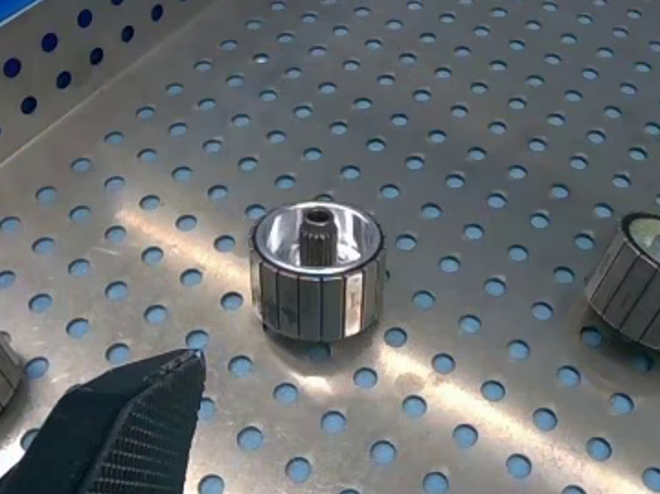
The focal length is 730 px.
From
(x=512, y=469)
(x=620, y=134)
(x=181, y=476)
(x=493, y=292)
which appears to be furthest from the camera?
(x=620, y=134)

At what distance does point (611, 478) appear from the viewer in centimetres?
19.0

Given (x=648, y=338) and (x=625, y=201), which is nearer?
(x=648, y=338)

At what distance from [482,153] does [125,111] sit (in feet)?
0.436

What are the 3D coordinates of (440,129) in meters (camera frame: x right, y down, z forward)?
(0.042, -0.044, 0.275)

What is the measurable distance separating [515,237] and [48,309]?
15.0cm

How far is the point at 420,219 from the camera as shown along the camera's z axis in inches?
9.70

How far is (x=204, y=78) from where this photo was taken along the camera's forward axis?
0.958ft

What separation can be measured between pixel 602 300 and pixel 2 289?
0.587 feet

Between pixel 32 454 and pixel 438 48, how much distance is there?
26.7 centimetres

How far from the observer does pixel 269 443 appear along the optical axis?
0.197 metres

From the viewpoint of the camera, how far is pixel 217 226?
244mm

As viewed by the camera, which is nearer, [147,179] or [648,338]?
[648,338]

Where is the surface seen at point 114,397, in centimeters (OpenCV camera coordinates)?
(-2.3, 1.6, 7.8)

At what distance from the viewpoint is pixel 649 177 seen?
0.847 ft

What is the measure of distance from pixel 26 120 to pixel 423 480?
0.179 meters

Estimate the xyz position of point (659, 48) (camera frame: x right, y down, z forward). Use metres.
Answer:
(0.141, -0.085, 0.309)

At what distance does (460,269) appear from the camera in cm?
23.4

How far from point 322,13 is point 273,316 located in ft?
0.549

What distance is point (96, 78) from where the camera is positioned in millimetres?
278

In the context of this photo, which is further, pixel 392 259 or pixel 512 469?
pixel 392 259

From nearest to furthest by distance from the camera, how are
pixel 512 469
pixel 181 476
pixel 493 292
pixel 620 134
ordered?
pixel 181 476 < pixel 512 469 < pixel 493 292 < pixel 620 134

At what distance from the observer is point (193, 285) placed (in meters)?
0.230
